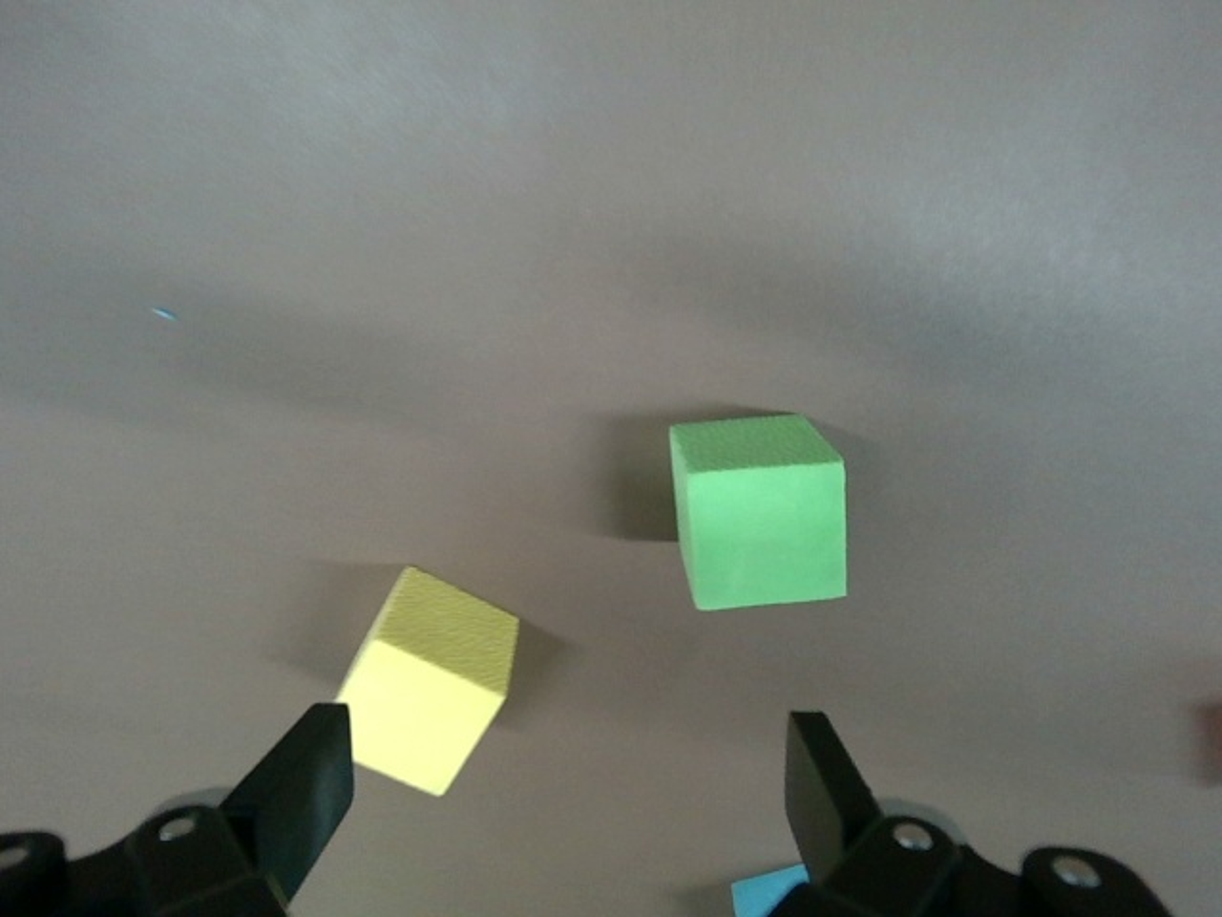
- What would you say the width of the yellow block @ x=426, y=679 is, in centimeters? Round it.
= 6
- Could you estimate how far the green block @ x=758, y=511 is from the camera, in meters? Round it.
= 0.28
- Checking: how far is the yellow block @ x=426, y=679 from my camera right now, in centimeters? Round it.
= 30
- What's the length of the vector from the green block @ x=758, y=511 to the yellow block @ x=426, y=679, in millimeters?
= 151
